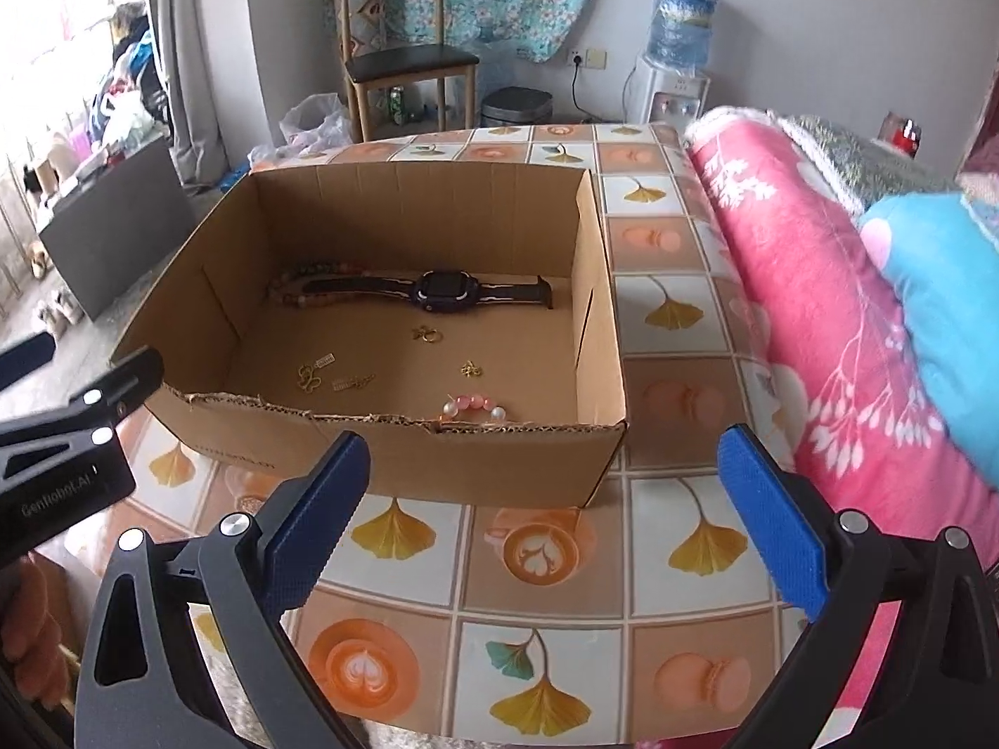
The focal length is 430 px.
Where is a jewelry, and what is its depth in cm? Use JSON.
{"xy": [465, 402], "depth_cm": 29.7}
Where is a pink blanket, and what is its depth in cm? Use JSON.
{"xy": [875, 447], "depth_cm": 25.4}
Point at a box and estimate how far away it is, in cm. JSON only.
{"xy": [235, 348], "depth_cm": 30.8}
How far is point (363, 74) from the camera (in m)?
1.103
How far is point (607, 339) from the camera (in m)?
0.218
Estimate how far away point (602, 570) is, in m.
0.226
